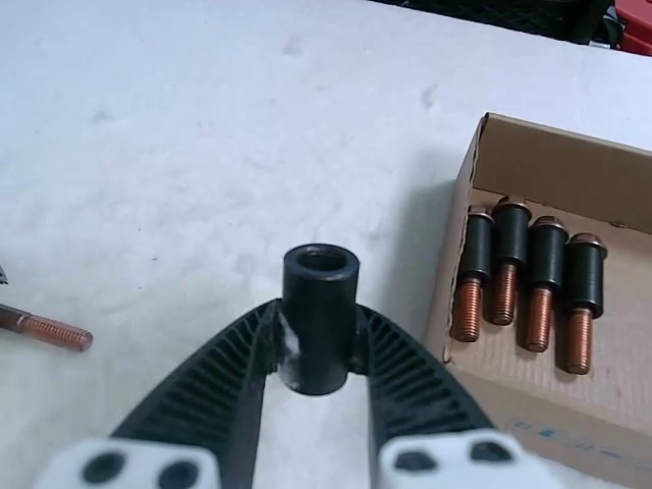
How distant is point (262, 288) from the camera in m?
0.23

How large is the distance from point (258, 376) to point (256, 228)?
0.471ft

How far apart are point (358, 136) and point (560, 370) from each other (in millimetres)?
178

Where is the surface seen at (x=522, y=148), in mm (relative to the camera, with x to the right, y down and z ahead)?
(98, -51, 243)

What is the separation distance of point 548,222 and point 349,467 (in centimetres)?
15.4

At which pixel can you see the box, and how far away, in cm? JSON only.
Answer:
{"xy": [571, 168], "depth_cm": 24.4}

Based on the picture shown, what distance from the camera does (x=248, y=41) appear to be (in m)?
0.35

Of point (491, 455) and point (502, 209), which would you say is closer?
point (491, 455)

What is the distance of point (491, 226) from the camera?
23.5cm

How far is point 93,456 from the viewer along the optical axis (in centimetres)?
7.4

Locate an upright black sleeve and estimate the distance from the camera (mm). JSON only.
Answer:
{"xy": [321, 273], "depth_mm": 116}

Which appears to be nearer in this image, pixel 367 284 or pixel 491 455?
pixel 491 455

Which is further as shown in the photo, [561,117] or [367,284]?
[561,117]

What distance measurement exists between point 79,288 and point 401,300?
0.506 ft

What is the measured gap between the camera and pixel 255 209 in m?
0.26

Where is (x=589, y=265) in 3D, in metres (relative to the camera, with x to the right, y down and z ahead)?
(0.123, 0.010, 0.225)

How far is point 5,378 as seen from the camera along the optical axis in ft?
0.63

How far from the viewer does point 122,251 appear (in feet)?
0.76

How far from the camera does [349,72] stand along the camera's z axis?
0.34 meters
